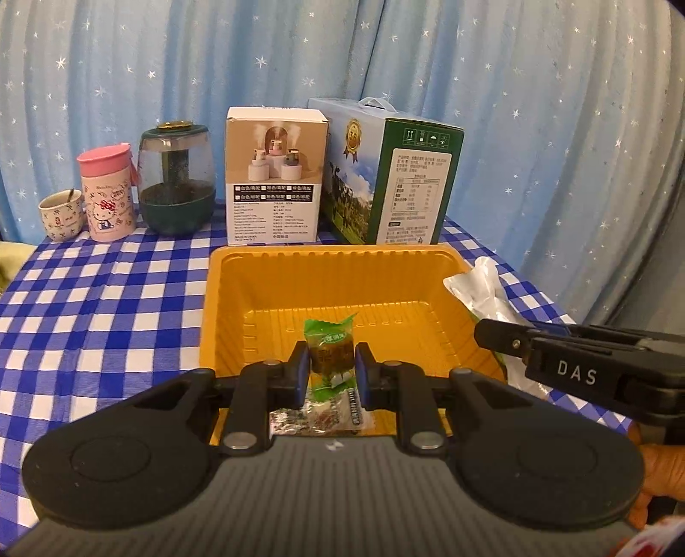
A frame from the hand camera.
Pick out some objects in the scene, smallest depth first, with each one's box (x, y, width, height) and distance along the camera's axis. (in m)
- clear plastic snack packet: [270, 387, 105, 49], 0.197 m
- white plastic bag: [444, 257, 107, 142], 0.204 m
- yellow plastic tray: [200, 245, 304, 135], 0.330 m
- green milk carton box: [308, 98, 156, 146], 0.366 m
- pink thermos cup: [77, 143, 60, 99], 0.369 m
- white humidifier box: [267, 139, 19, 39], 0.397 m
- white humidifier box: [248, 149, 22, 33], 0.400 m
- white humidifier box: [281, 149, 21, 32], 0.410 m
- dark green humidifier: [138, 121, 77, 115], 0.421 m

